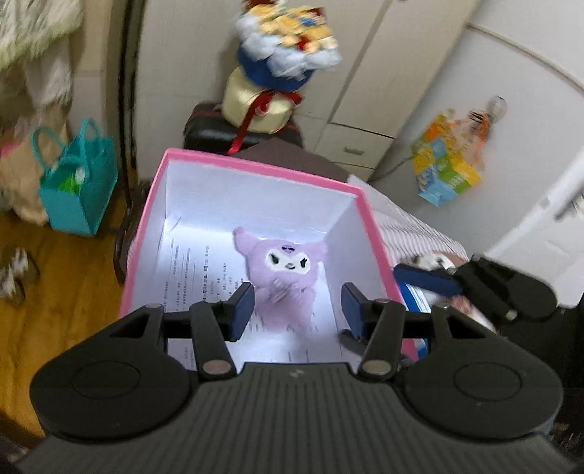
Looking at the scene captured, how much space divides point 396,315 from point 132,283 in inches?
5.92

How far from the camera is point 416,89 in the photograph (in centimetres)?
92.6

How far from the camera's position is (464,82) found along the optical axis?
77.7cm

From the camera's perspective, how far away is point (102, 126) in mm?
843

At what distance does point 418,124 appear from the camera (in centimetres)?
101.9

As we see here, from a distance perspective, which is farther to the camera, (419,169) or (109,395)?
(419,169)

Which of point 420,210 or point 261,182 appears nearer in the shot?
point 261,182

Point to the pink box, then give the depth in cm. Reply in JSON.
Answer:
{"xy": [255, 169], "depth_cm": 25.2}

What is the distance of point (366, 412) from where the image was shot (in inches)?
1.74

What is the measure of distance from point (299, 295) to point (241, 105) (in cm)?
55.8

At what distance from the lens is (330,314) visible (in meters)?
0.301

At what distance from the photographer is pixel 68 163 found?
64.4cm

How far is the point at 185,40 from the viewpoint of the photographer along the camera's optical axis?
0.620m

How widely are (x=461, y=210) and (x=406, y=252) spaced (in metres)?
0.529

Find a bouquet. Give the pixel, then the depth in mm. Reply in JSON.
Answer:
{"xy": [285, 58], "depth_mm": 497}

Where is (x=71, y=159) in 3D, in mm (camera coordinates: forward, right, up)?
(634, -713, 211)

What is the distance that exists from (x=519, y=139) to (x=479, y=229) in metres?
0.317

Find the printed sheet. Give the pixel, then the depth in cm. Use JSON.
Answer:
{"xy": [193, 269], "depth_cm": 27.5}

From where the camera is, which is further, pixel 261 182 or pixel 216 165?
pixel 261 182

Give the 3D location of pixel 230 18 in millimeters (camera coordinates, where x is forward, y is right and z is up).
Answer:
(599, -185, 594)
